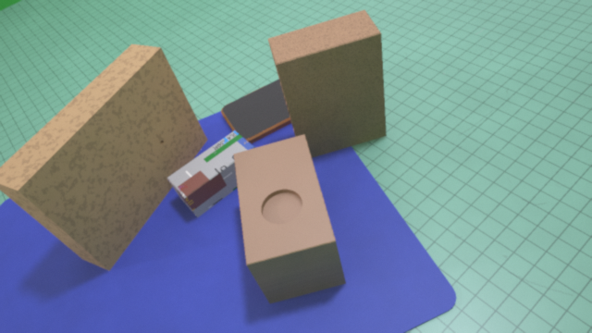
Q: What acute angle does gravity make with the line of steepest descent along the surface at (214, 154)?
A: ~90°
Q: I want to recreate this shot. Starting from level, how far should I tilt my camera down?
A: ~48°
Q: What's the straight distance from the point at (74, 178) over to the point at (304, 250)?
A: ~7 inches
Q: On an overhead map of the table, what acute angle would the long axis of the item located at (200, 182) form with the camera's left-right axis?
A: ~40°
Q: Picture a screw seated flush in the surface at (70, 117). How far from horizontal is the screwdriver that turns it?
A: ~90°
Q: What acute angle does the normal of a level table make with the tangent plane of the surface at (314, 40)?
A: ~90°
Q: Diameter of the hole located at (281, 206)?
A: ~1 inch
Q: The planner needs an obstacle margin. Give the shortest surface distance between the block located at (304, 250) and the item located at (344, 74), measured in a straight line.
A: ~1 inch
